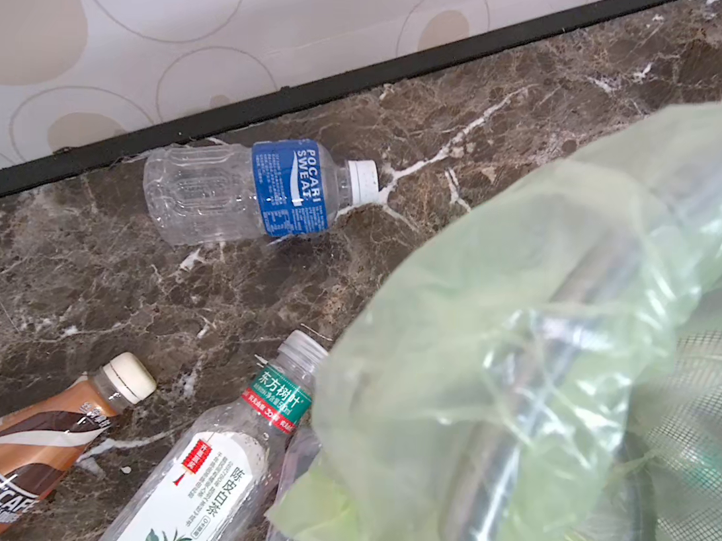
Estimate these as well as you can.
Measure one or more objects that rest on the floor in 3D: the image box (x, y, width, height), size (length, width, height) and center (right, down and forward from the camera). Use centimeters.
clear bottle blue label: [252, 140, 77, 97]; [5.3, 4.6, 6.5]; [-4.9, -4.6, 35.5] cm

